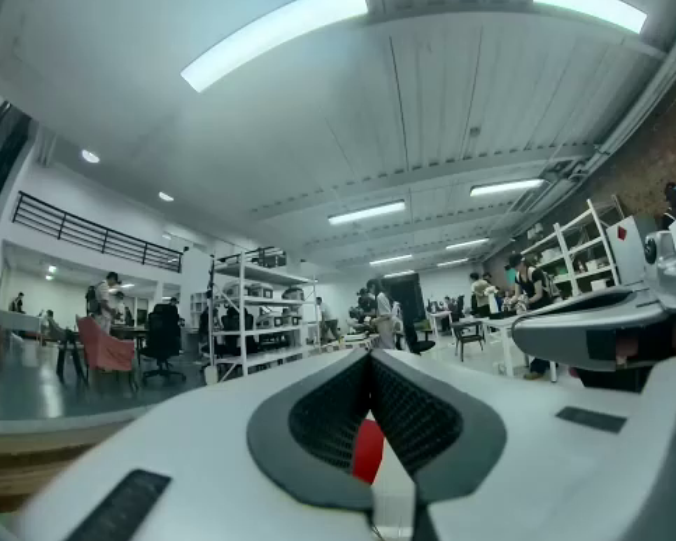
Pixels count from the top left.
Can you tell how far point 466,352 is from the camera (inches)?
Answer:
The camera is separated from point 466,352 by 143 in.
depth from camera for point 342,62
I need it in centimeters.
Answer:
The estimated depth of point 342,62 from the camera is 118 cm.
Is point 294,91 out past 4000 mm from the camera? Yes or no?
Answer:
no
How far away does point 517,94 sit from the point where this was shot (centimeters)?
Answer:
The distance from the camera to point 517,94 is 124 cm.
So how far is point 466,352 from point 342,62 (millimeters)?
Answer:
In the real scene, point 466,352 and point 342,62 are separated by 4784 mm, point to point.
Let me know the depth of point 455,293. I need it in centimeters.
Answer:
Point 455,293 sits 589 cm from the camera.
